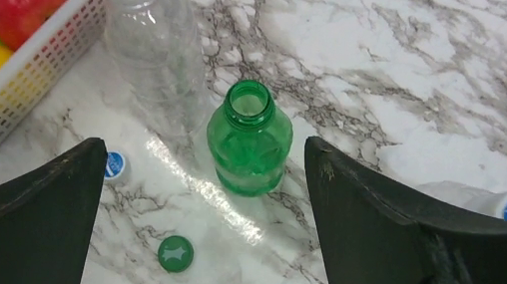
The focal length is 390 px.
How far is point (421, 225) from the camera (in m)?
0.065
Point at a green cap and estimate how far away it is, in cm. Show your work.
Pixel: (175, 253)
Opposite edges: (175, 235), (175, 272)
Apparent size = 272 - 235 = 37 px
Actual size ≈ 2.9 cm
Depth = focal length · actual size / apparent size = 390 · 2.9 / 37 = 30.6 cm
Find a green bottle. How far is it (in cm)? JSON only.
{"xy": [249, 129], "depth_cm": 23.3}
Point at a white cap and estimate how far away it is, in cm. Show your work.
Pixel: (115, 162)
Opposite edges: (114, 182), (118, 152)
Apparent size = √((118 - 114)² + (182 - 152)²) = 30 px
Actual size ≈ 2.7 cm
Depth = focal length · actual size / apparent size = 390 · 2.7 / 30 = 35.1 cm
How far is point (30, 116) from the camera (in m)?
0.410
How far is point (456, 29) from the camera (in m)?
0.417
